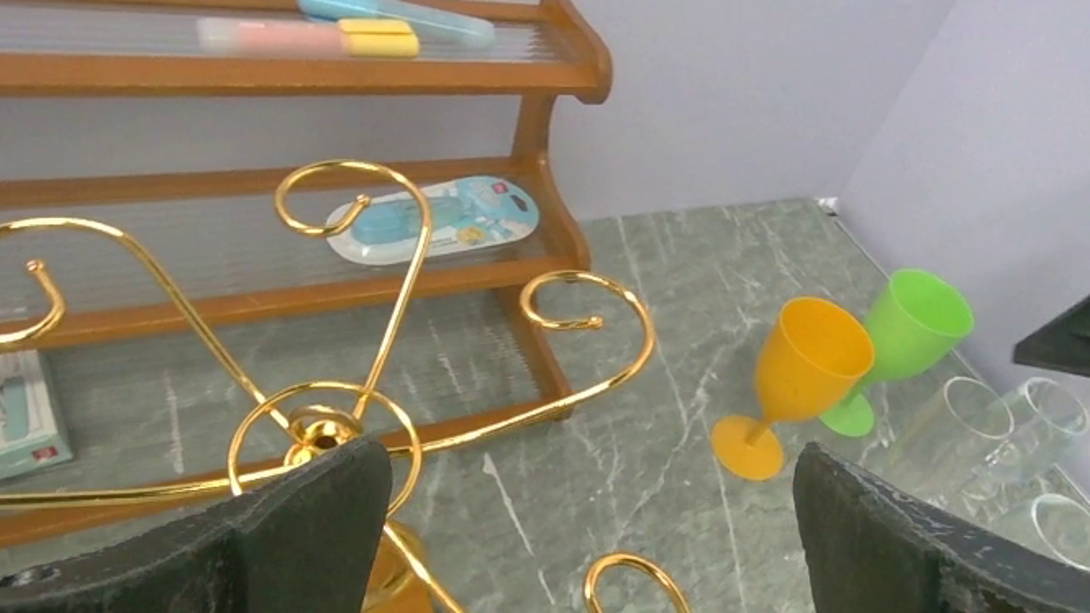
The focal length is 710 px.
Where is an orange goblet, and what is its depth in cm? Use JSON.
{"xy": [790, 392], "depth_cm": 57.3}
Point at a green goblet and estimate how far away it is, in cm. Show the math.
Position in the image: (921, 322)
Opposite edges: (850, 435), (944, 282)
Apparent span = sqrt((944 - 850)^2 + (435 - 282)^2) = 180 px
Physical span ≈ 18.3 cm
Distance from the camera = focal length * physical span / apparent span = 710 * 18.3 / 180 = 72.2 cm
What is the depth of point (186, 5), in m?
0.403
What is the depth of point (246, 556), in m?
0.092
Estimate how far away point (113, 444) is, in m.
0.523
